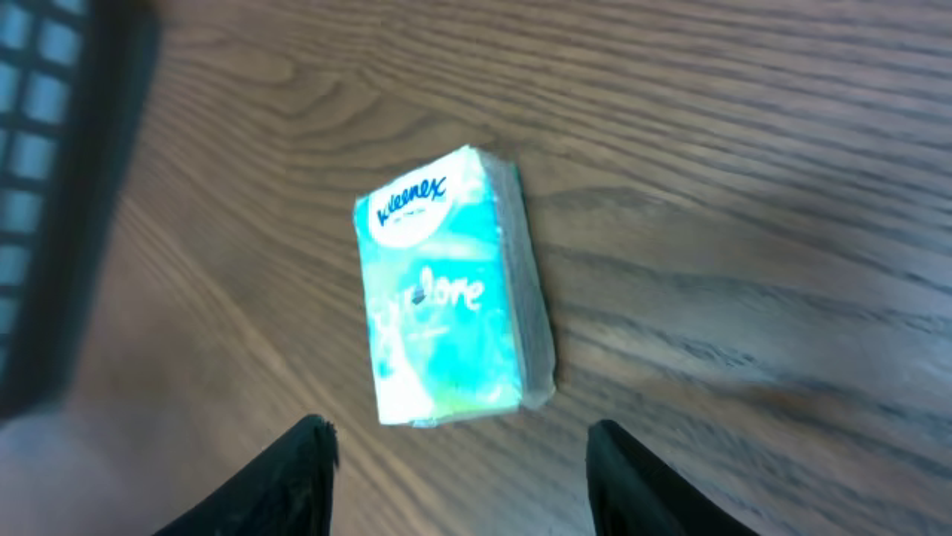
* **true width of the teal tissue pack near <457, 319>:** 5.4 cm
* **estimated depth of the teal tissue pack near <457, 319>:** 13.1 cm
